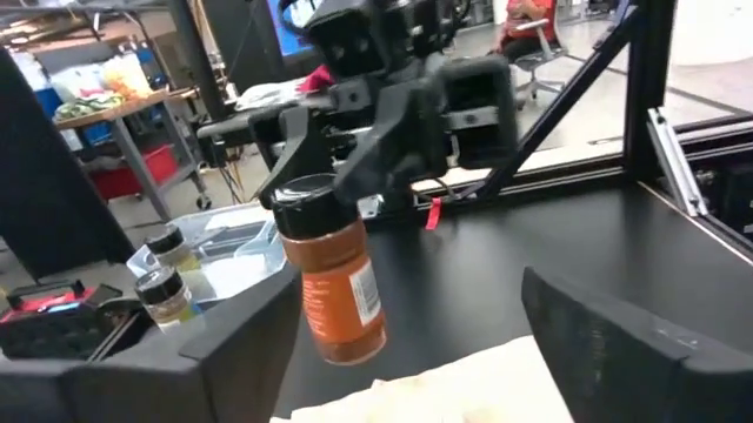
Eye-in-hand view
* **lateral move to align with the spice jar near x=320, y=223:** left by 4.0 cm
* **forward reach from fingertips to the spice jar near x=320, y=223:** 8.2 cm
